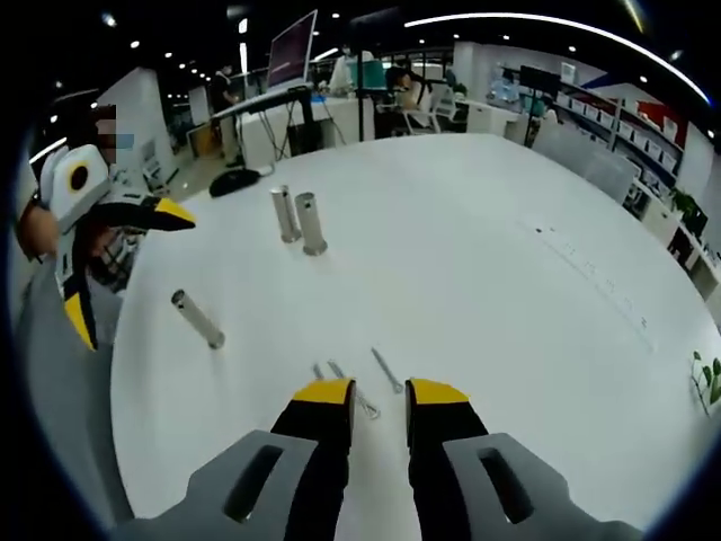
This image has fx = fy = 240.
Query: How far is the metal pins @ (x=310, y=223) from me, looking through this camera?
Result: 22.1 centimetres from the camera.
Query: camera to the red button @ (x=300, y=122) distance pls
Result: I can't find the red button in this picture.
